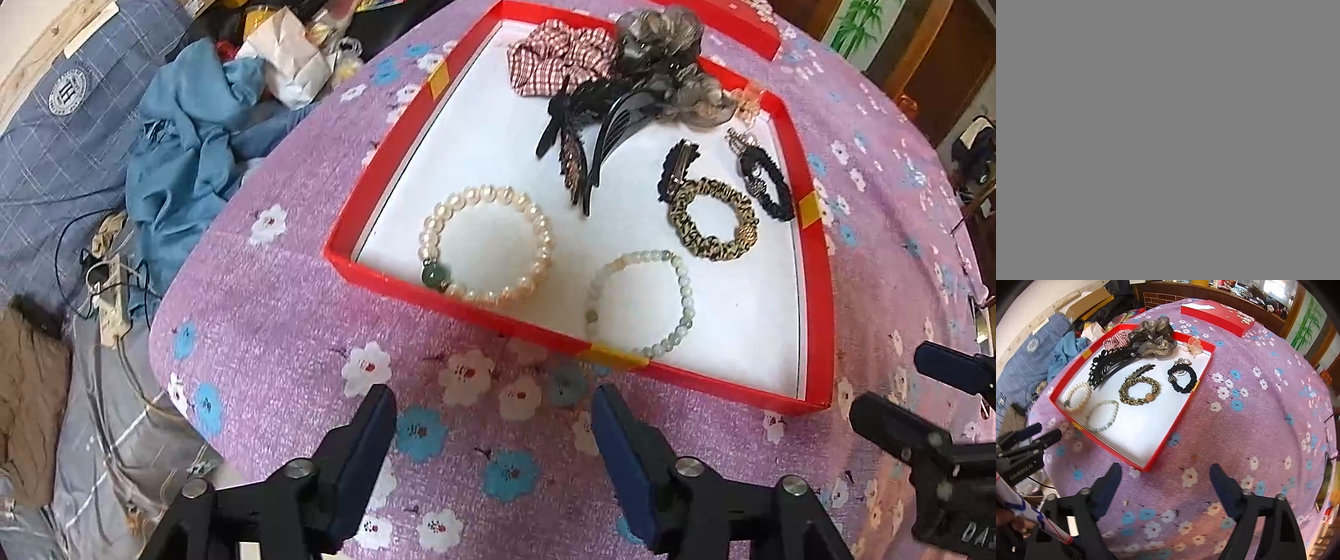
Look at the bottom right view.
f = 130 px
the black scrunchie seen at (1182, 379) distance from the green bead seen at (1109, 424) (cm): 14
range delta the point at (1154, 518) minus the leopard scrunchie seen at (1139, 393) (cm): -6
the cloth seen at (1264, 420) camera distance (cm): 19
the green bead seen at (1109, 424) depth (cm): 19
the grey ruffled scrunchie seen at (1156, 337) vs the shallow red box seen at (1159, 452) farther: grey ruffled scrunchie
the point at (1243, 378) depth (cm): 23
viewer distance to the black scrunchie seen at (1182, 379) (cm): 22
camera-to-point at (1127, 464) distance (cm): 18
